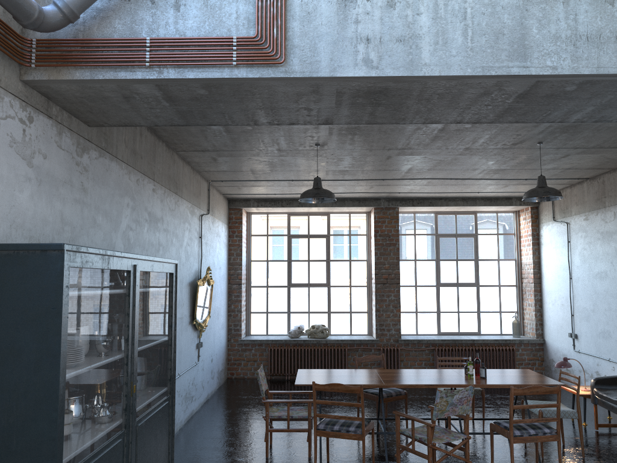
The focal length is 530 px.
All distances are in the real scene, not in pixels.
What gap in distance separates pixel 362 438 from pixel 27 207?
3969 millimetres

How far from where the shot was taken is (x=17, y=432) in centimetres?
282

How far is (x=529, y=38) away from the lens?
11.5 ft

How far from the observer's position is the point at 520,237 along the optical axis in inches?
486

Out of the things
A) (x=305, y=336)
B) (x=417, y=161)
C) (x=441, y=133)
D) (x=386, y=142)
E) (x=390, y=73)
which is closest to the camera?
(x=390, y=73)

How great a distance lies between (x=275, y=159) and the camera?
7982 millimetres

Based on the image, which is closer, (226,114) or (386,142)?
(226,114)

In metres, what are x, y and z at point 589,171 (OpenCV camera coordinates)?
(4.71, -1.00, 8.94)

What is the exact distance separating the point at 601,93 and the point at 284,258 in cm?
926

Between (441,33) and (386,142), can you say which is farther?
(386,142)

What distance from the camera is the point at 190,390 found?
324 inches

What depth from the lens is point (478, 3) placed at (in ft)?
11.6

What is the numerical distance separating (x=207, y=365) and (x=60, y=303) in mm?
6942

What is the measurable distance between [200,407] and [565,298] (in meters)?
7.18

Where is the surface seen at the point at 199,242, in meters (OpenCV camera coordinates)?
(-1.82, 0.18, 8.93)

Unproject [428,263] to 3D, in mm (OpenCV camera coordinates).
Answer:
(2806, 738, 12472)

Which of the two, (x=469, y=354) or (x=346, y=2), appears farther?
(x=469, y=354)

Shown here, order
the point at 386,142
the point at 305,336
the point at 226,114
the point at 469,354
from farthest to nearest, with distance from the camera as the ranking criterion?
the point at 305,336 → the point at 469,354 → the point at 386,142 → the point at 226,114

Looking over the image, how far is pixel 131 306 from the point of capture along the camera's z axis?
3.98 m

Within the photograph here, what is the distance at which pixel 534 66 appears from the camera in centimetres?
349

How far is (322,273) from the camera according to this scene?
1250 centimetres

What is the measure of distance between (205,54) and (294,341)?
8.72m

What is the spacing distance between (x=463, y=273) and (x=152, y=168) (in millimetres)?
8317
